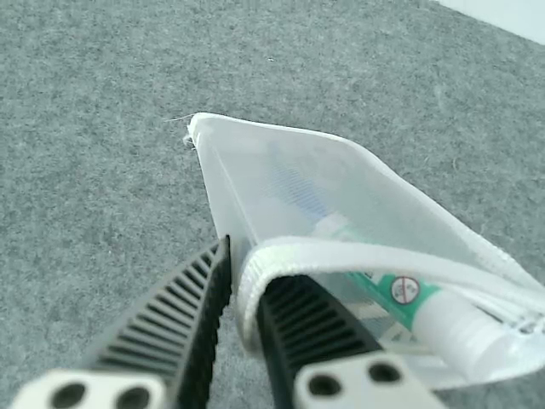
What's the depth of the white tube at [435, 320] in this frame?
=> 0.120m, roughly.
What's the depth of pixel [336, 90] in this frame?
=> 0.392m, roughly.
What's the depth of pixel [87, 23] in this frame?
=> 0.385m, roughly.
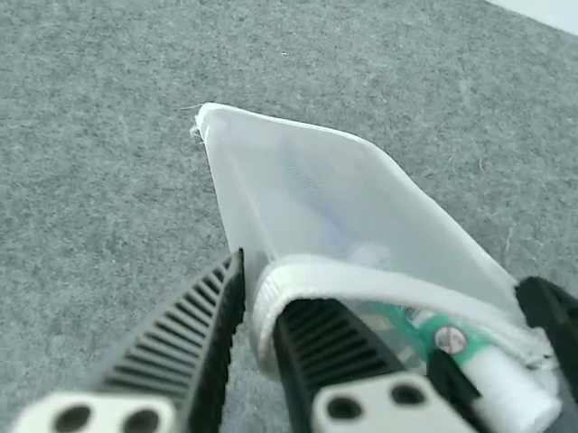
What's the depth of pixel [205, 67] in this frame?
=> 0.374m, roughly.
What's the depth of pixel [74, 13] in this frame?
=> 0.379m, roughly.
What's the depth of pixel [135, 93] in this frame?
=> 0.351m, roughly.
